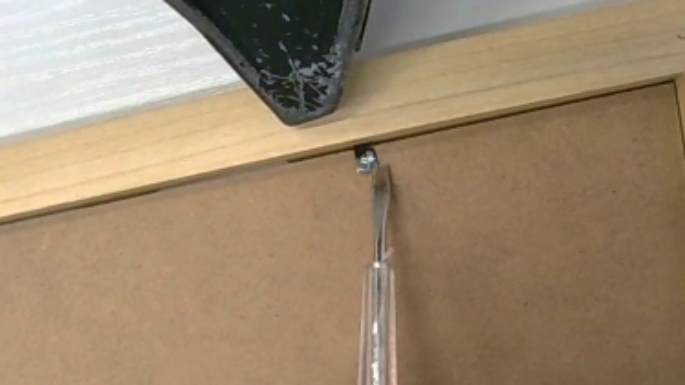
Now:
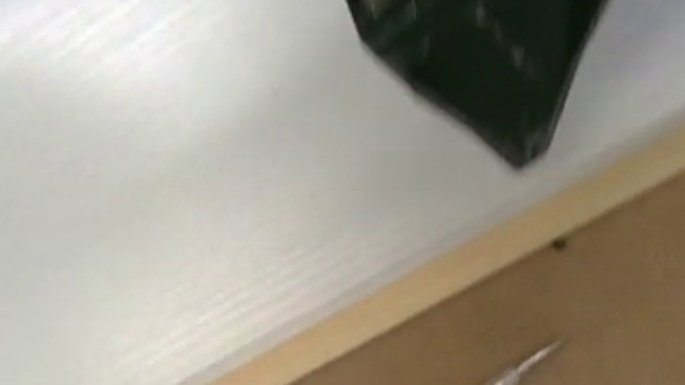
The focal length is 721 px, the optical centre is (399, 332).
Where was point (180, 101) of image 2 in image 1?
out of view
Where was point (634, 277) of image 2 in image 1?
[481, 254]
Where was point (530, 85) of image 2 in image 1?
moved
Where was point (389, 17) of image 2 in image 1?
moved
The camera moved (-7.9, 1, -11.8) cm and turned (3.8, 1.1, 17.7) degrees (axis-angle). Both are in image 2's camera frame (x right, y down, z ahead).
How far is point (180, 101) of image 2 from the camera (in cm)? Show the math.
Same point in image 1: out of view, so can't triangulate
Depth by eye: about 27.9 cm
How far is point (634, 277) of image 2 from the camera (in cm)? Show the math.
Same point in image 1: (481, 254)
Lens distortion: small
Without the rotation = (481, 254) rotated by (-3.8, -1.1, -17.7) degrees = (447, 283)
Disparity in x = 447 - 634 = -187 px
Pixels from centre = 447 - 399 = 48 px
Depth = (focal length * move right - pixels from centre * move ahead) / disparity = (721 * (-7.9) - 48 * (-11.8)) / (-187) = (-5695.9 - (-566.4)) / (-187) = -5129.5 / (-187) = 27.4 cm
